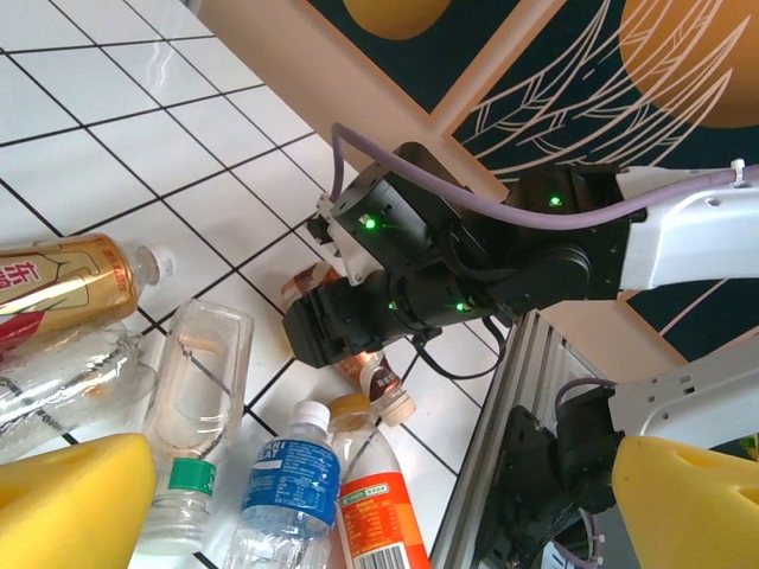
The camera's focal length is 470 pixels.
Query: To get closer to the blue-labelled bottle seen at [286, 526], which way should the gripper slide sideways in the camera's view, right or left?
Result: Left.
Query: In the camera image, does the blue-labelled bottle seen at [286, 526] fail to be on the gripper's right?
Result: Yes.
